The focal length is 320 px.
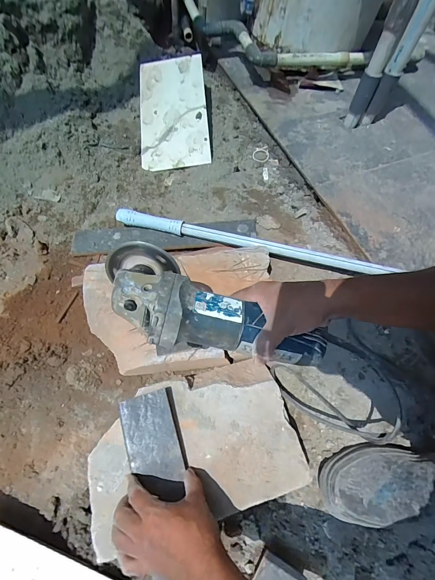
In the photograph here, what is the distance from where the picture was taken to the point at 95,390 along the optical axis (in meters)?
0.567

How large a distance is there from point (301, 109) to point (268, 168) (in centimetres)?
20.7

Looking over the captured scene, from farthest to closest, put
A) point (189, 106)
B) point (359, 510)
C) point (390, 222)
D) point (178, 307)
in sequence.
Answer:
point (189, 106) → point (390, 222) → point (359, 510) → point (178, 307)

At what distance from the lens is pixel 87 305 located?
56.7cm

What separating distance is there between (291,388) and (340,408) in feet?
0.286

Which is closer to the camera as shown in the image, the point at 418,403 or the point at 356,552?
the point at 356,552

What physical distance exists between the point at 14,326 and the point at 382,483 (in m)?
0.694

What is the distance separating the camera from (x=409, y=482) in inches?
17.24

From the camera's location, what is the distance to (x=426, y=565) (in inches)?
18.00

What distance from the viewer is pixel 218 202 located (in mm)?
714

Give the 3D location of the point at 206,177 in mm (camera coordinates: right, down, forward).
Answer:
(-26, -260, 733)

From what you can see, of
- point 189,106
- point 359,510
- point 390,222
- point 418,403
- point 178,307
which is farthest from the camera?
point 189,106

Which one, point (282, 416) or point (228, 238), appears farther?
point (228, 238)

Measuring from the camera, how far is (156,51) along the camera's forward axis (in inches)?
34.57

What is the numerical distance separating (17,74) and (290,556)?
1.086 meters

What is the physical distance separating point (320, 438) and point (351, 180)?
1.820ft

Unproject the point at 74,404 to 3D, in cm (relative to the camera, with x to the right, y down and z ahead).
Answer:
(-25.1, 20.1, 55.6)

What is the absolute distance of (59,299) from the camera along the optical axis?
65.3 centimetres

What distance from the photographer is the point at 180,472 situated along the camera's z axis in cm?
42.6

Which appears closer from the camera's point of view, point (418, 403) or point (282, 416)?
point (282, 416)

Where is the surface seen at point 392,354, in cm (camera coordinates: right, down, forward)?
(32.0, 11.9, 58.0)

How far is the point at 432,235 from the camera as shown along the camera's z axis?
0.656m

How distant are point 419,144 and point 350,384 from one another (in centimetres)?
64.1
